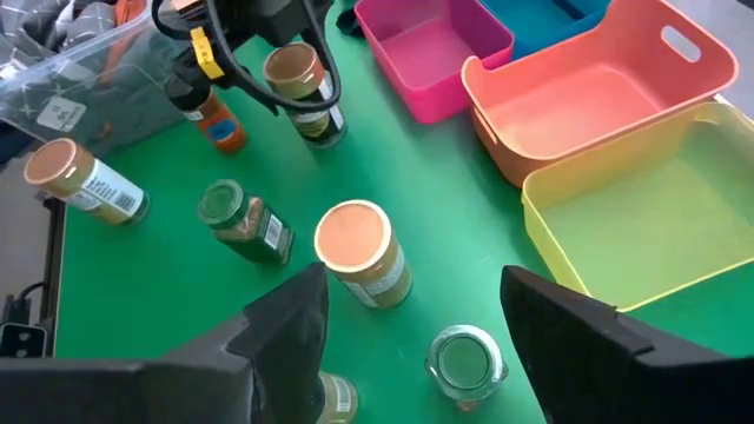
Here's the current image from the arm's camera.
When rendering a z-buffer whose values increase with distance from the camera, which has the larger value, the silver-lidded jar at [464, 364] or the tan-topped jar at [64, 170]?
the tan-topped jar
Would shifting the gripper slightly leftward, as seen by the camera, bring it nearer to the tan-topped jar at [64, 170]?
yes
With pixel rows counted downward from the top edge, which has the smaller row number, the tan-topped jar at [64, 170] or the silver-lidded jar at [464, 364]?
the tan-topped jar
Suppose the picture is reflected across a vertical line. Would the tan-topped jar at [64, 170] then sit to the right or left of the silver-lidded jar at [464, 364]?
right
